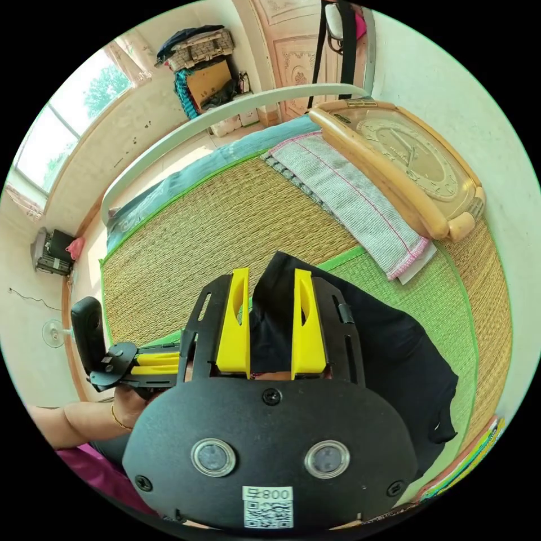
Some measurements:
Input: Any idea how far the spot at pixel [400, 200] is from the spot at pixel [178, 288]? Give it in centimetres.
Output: around 42 cm
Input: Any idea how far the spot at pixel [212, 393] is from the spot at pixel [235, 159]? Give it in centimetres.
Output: around 41 cm
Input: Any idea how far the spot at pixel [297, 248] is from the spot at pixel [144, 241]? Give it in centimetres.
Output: around 35 cm
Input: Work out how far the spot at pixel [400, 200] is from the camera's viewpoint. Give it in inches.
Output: around 8 in
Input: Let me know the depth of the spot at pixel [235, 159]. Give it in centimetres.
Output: around 30 cm
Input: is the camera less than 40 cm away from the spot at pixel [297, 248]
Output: yes
